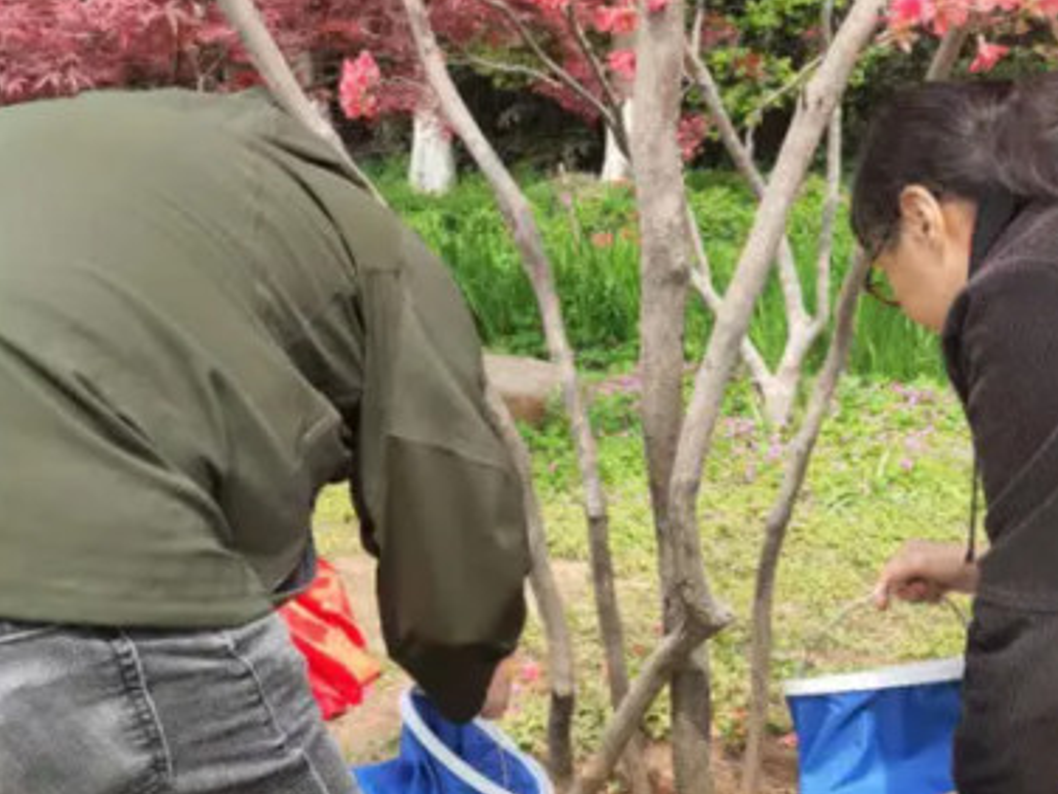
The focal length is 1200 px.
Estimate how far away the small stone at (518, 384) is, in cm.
463.7
